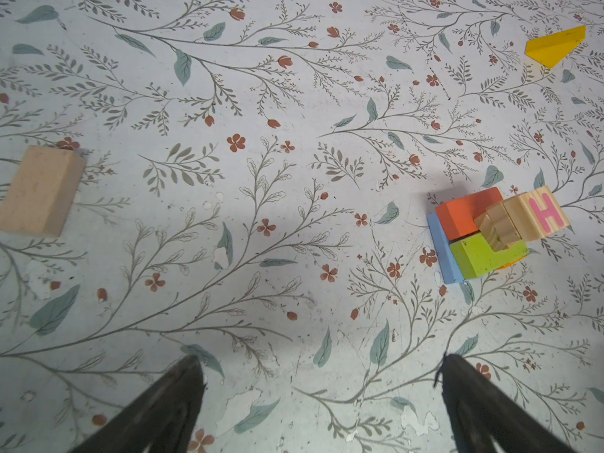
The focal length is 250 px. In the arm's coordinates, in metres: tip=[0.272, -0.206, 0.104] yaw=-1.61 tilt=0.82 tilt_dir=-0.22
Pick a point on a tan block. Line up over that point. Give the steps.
Tan block: pixel (35, 206)
Going straight down, the gripper lands at: (296, 345)
Offset right in the image ≈ -0.181 m
Offset up in the image ≈ 0.086 m
Image right, in the arm's axes = (cos(yaw), sin(yaw)) = (cos(-1.61), sin(-1.61)) = (-0.039, -0.999)
Image up, in the arm's axes = (-sin(yaw), cos(yaw)) = (0.999, -0.039)
Move = offset right * image right + offset up * image up = -0.181 * (-0.039, -0.999) + 0.086 * (0.999, -0.039) = (0.093, 0.177) m
Goal = tip + move = (0.272, -0.206) + (0.093, 0.177) = (0.365, -0.029) m
Distance to move = sqrt(0.093^2 + 0.177^2) = 0.200 m
Lined up before moving (within 0.02 m)? 0.200 >= 0.02, so no
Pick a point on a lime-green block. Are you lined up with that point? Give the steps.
Lime-green block: pixel (478, 260)
Going straight down, the gripper lands at: (296, 345)
Offset right in the image ≈ 0.142 m
Offset up in the image ≈ 0.058 m
Image right, in the arm's axes = (cos(yaw), sin(yaw)) = (cos(-1.61), sin(-1.61)) = (-0.039, -0.999)
Image up, in the arm's axes = (-sin(yaw), cos(yaw)) = (0.999, -0.039)
Move = offset right * image right + offset up * image up = 0.142 * (-0.039, -0.999) + 0.058 * (0.999, -0.039) = (0.052, -0.144) m
Goal = tip + move = (0.272, -0.206) + (0.052, -0.144) = (0.324, -0.350) m
Distance to move = sqrt(0.052^2 + (-0.144)^2) = 0.153 m
Lined up (within 0.02 m)? 0.153 >= 0.02, so no
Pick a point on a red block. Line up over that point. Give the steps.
Red block: pixel (458, 213)
Going straight down, the gripper lands at: (296, 345)
Offset right in the image ≈ 0.130 m
Offset up in the image ≈ 0.095 m
Image right, in the arm's axes = (cos(yaw), sin(yaw)) = (cos(-1.61), sin(-1.61)) = (-0.039, -0.999)
Image up, in the arm's axes = (-sin(yaw), cos(yaw)) = (0.999, -0.039)
Move = offset right * image right + offset up * image up = 0.130 * (-0.039, -0.999) + 0.095 * (0.999, -0.039) = (0.090, -0.134) m
Goal = tip + move = (0.272, -0.206) + (0.090, -0.134) = (0.362, -0.340) m
Distance to move = sqrt(0.090^2 + (-0.134)^2) = 0.161 m
Lined up before moving (within 0.02 m)? 0.161 >= 0.02, so no
